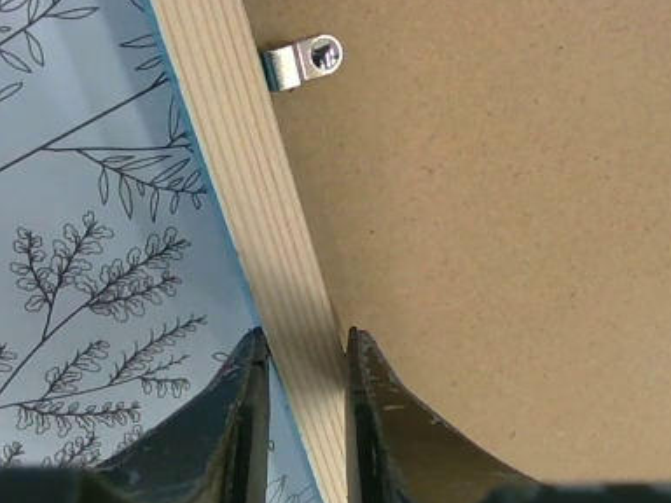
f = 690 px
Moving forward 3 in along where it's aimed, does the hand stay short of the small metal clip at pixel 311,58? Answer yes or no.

No

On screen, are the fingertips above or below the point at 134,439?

Above

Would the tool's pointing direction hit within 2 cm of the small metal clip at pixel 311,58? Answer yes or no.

No

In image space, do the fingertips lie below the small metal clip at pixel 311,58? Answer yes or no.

Yes

